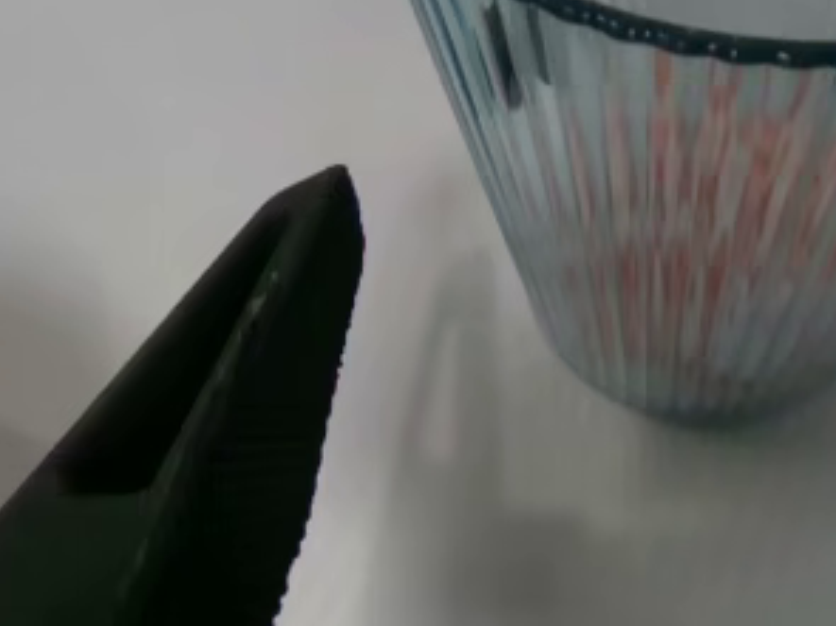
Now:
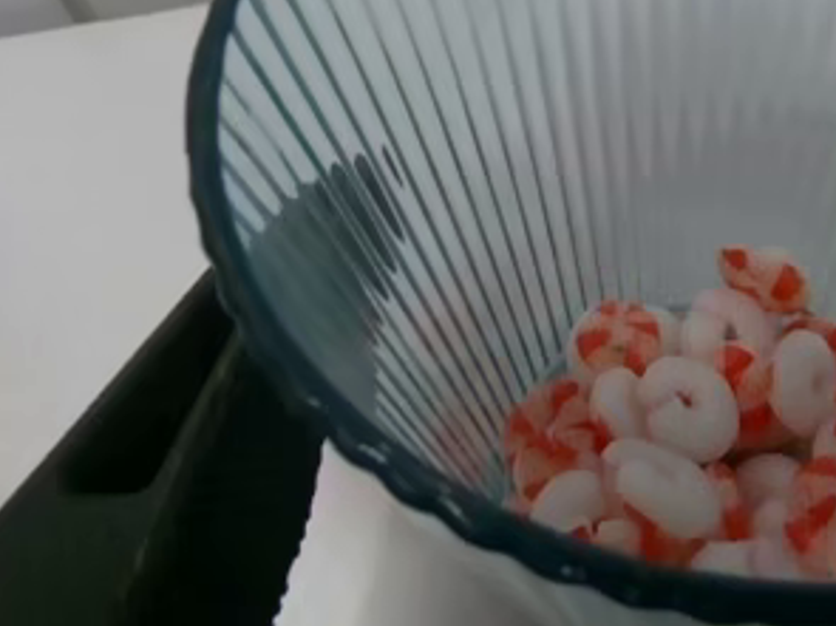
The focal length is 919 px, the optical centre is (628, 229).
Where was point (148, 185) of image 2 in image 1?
[188, 9]
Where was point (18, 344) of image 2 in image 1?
[76, 142]
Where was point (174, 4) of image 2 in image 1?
out of view
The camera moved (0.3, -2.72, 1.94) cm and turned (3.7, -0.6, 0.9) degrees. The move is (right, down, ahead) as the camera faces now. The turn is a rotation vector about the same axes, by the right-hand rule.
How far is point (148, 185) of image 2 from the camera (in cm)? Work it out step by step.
Match in image 1: (188, 9)
Lens distortion: small
Corrected for the turn = (188, 9) rotated by (-3.7, 0.6, -0.9) degrees = (202, 78)
Parallax in y = 78 - 185 = -107 px
Pixels from centre = 78 - 229 = -151 px
Depth = (focal length * move down - pixels from centre * move ahead) / parallax = (919 * (-2.72) - (-151) * 1.94) / (-107) = (-2499.68 - (-292.94)) / (-107) = -2206.74 / (-107) = 20.6 cm
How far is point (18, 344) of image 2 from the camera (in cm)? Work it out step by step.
Match in image 1: (76, 142)
Lens distortion: small
Corrected for the turn = (76, 142) rotated by (-3.7, 0.6, -0.9) degrees = (90, 210)
Parallax in y = 210 - 344 = -134 px
Pixels from centre = 210 - 229 = -19 px
Depth = (focal length * move down - pixels from centre * move ahead) / parallax = (919 * (-2.72) - (-19) * 1.94) / (-134) = (-2499.68 - (-36.86)) / (-134) = -2462.82 / (-134) = 18.4 cm
